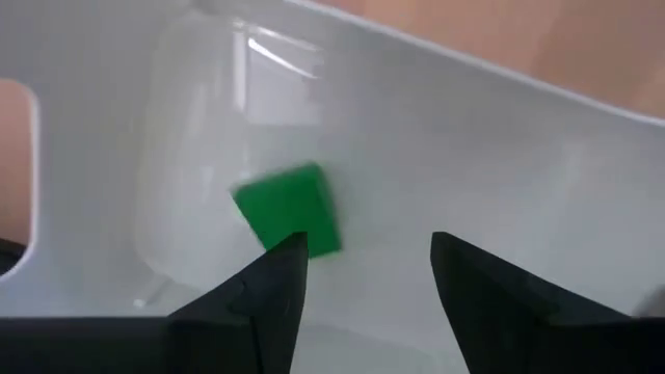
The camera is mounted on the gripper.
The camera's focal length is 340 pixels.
**Question:** Which sits further from the lens, the green block @ (289, 208) or the spot at (569, 285)? Answer in a sentence.
**Answer:** As for the spot at (569, 285) and the green block @ (289, 208), the farther away is the spot at (569, 285).

**Question:** Which sits further from the lens, the spot at (165, 65) or the spot at (245, 254)? Answer in a sentence.
**Answer:** As for the spot at (245, 254) and the spot at (165, 65), the farther away is the spot at (245, 254).

**Question:** How far away from the viewer does the spot at (415, 76) sit (cm)? Answer in a sentence.
**Answer:** The spot at (415, 76) sits 13.2 cm from the camera.

**Question:** How far away from the viewer does the spot at (504, 51) sit (cm)? Answer in a sentence.
**Answer:** The picture puts the spot at (504, 51) at a depth of 12.8 cm.

**Question:** What is the distance between the camera and the spot at (454, 190) (cm)? Answer in a sentence.
**Answer:** The spot at (454, 190) is at a depth of 14.7 cm.

**Question:** Say the depth of the spot at (536, 70). Give it in cm. Answer in a sentence.
**Answer:** Seen from the camera, the spot at (536, 70) lies at a depth of 13.0 cm.

**Question:** How far apart, point to point, are the green block @ (289, 208) and the spot at (245, 254) (cm)? Answer in a sentence.
**Answer:** A string stretched from the green block @ (289, 208) to the spot at (245, 254) would measure 4.4 cm.

